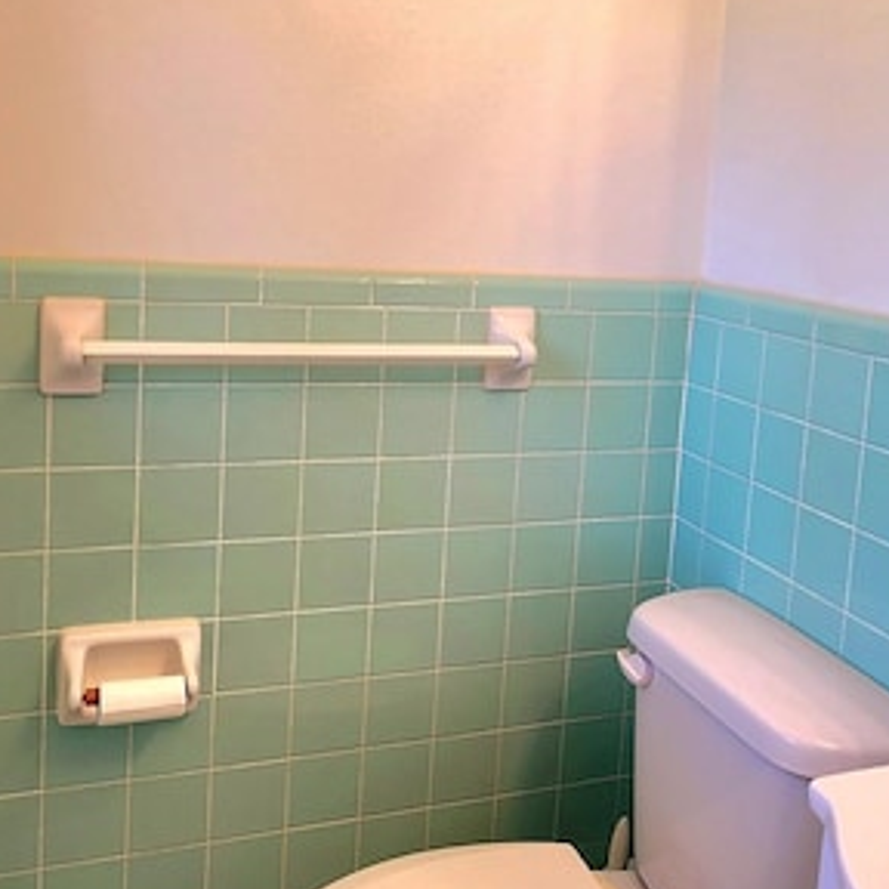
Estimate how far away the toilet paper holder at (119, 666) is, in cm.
147.3
